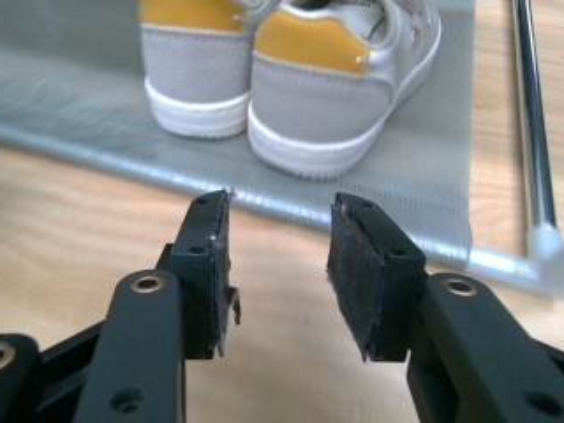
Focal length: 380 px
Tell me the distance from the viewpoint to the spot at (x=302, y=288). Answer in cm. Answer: 15.0 cm
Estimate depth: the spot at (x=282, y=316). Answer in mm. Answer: 144 mm
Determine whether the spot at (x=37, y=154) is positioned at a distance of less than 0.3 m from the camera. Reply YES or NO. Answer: YES
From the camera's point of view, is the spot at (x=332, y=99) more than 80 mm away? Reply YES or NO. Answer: YES
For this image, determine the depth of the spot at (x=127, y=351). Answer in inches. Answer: 2.1 in
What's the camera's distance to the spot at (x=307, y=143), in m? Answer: 0.162 m
